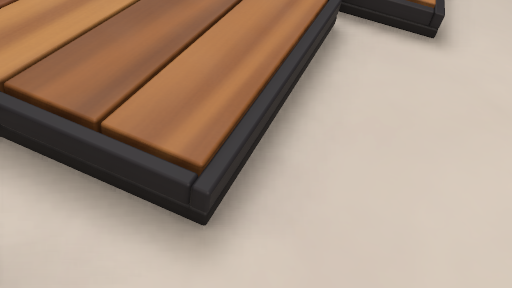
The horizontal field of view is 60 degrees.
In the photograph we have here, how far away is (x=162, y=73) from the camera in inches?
10.10

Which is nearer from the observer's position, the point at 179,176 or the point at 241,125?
the point at 179,176

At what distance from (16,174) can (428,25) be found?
0.361 metres

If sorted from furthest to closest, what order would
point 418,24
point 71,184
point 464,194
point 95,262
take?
point 418,24
point 464,194
point 71,184
point 95,262

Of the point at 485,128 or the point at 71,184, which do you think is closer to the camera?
the point at 71,184

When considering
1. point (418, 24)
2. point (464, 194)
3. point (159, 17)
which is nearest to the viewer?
point (464, 194)

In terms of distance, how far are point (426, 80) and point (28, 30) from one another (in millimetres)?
289

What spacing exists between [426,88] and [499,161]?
82 mm

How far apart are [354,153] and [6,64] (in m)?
0.206

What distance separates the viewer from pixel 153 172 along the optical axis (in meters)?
0.204

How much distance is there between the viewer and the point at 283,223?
8.84 inches

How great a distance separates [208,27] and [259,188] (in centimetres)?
13.2

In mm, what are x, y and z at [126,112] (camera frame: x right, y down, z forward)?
(-67, -16, 226)

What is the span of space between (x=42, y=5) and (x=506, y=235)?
1.043 ft

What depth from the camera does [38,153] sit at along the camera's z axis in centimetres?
23.4

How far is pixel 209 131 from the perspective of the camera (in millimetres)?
225

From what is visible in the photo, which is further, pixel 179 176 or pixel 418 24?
pixel 418 24

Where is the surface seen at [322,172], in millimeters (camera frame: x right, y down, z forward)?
(39, 17, 257)

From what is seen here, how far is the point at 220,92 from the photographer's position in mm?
252

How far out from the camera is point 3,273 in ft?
0.598

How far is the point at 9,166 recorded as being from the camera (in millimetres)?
224

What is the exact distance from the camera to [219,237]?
0.696ft

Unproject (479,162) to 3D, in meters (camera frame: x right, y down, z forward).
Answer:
(0.145, 0.012, 0.286)
